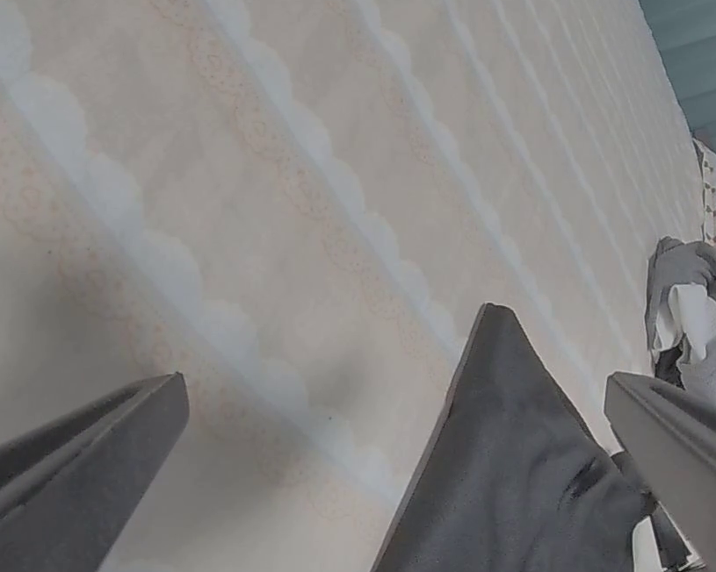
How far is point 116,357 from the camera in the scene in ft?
0.411

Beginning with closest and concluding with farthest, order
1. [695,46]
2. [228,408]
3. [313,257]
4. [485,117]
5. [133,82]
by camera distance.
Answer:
[133,82]
[228,408]
[313,257]
[485,117]
[695,46]

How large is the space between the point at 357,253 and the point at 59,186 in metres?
0.112

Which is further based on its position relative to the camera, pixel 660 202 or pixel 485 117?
pixel 660 202

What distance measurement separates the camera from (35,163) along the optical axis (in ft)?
0.355

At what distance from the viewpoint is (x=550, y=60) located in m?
0.357

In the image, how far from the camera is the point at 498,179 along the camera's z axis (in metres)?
0.269

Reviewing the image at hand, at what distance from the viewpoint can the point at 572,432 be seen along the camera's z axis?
0.292m

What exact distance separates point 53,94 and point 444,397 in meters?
0.201

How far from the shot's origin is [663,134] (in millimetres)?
773

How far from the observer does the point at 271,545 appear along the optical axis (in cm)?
15.5

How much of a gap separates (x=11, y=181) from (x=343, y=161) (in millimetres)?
122

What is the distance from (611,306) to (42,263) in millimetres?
437

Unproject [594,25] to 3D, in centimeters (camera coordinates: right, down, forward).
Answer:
(32.5, -34.1, 50.1)

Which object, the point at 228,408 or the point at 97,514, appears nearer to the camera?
the point at 97,514

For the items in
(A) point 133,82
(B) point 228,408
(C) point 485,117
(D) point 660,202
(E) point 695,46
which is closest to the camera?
(A) point 133,82

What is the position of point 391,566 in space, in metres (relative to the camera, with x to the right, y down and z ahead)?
(0.012, 0.118, 0.183)

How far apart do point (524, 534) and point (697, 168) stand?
4.301 feet

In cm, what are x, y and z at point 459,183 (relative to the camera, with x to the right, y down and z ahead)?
(5.5, -5.4, 24.0)

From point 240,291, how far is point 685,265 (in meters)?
0.569

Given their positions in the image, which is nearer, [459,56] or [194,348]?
[194,348]

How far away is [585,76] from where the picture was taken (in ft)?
1.408

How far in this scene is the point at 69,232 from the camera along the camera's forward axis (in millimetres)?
116
